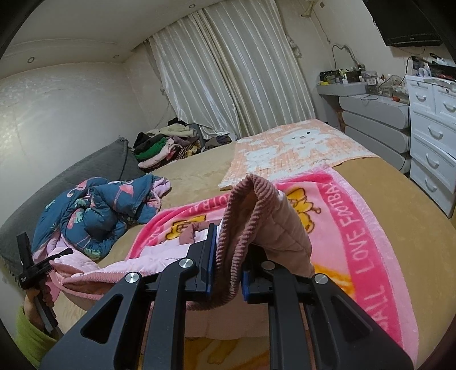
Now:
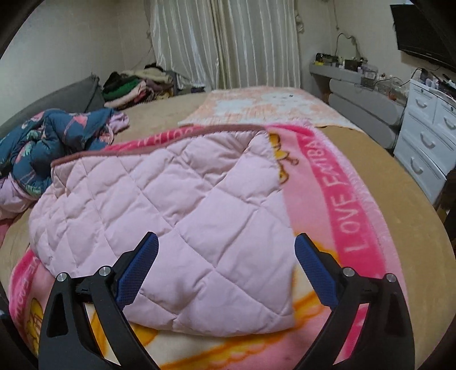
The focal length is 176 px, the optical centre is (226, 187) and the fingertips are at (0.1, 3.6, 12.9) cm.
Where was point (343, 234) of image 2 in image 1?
[355, 261]
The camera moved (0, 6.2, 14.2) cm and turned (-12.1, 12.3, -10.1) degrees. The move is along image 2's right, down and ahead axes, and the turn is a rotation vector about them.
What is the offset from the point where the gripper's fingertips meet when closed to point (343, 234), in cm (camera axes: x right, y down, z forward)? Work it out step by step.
Match in image 1: (355, 261)
Lens distortion: too large to triangulate
Depth by eye ≈ 22.9 cm
Right of the camera ≈ 18.8 cm
Down from the camera ≈ 7.6 cm
From the fingertips = (right, down, depth) − fingertips = (18.8, 7.6, 22.9) − (0.1, 3.6, 12.9) = (18.7, 4.0, 10.0) cm
Is that point where the fingertips would close? no
